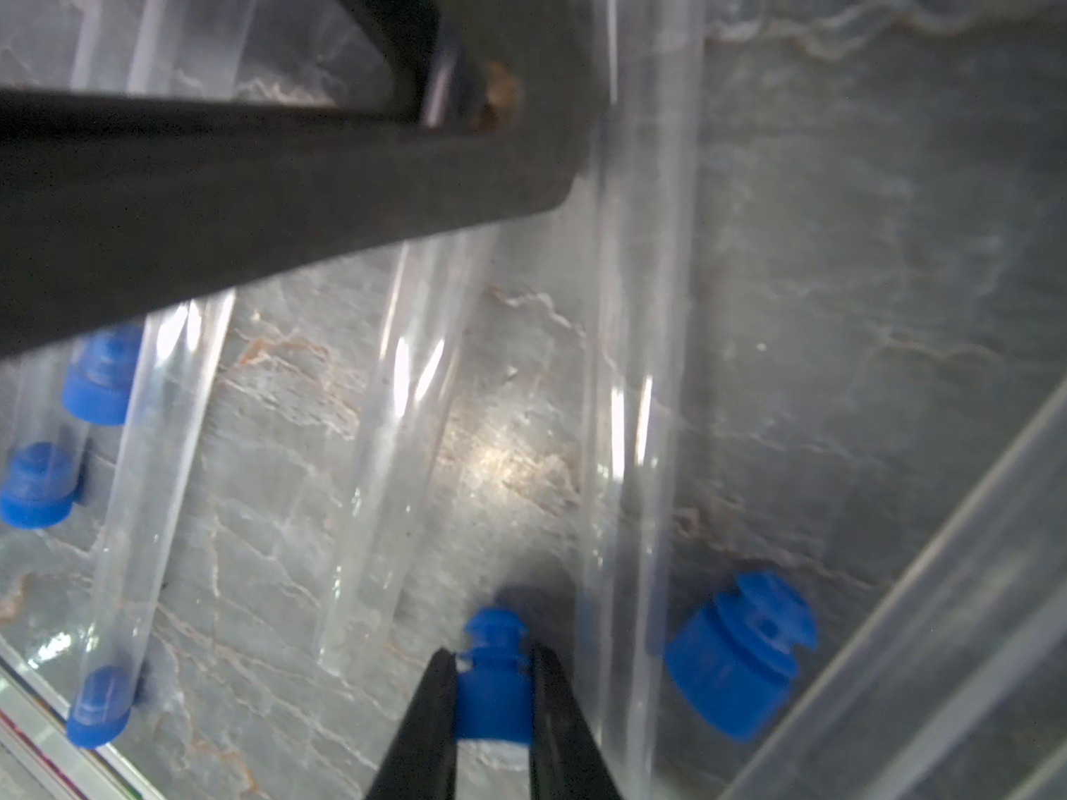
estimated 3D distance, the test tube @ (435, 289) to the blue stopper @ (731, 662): 3.0 inches
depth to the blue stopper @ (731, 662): 2.9 inches
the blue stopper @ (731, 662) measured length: 0.9 inches
